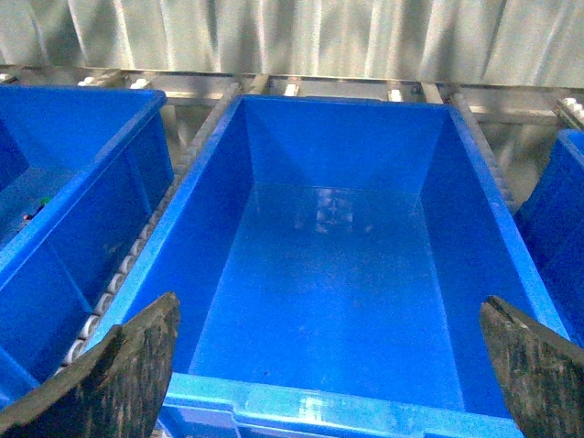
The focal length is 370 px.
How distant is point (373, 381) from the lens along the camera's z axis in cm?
41.1

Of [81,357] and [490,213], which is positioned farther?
[490,213]

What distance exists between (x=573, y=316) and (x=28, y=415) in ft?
1.89

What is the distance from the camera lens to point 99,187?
459 millimetres

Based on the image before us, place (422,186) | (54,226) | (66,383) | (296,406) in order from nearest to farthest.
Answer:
(66,383) < (296,406) < (54,226) < (422,186)

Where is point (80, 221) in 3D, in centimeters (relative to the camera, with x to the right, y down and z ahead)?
(-24.9, 0.3, 42.7)

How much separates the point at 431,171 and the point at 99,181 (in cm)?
51.5

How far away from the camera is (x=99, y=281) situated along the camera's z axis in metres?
0.47

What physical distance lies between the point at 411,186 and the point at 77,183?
0.54 meters

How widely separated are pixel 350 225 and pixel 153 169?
341 mm

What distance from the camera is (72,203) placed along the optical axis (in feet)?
1.29

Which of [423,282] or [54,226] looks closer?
[54,226]

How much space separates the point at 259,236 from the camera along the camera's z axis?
0.60 meters

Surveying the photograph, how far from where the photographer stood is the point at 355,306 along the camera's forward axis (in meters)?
0.49

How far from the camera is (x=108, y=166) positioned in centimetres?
44.7

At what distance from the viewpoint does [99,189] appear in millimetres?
459

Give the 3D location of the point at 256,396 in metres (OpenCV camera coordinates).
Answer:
(-0.022, 0.110, 0.225)

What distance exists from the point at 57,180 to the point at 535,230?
85.3cm

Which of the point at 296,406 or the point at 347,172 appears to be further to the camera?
the point at 347,172

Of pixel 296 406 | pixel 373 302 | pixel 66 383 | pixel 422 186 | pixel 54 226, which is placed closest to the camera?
pixel 66 383

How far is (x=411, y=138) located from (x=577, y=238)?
281 mm

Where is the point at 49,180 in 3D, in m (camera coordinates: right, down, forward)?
(-0.482, -0.077, 0.721)

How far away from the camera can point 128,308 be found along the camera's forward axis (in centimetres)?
28.9
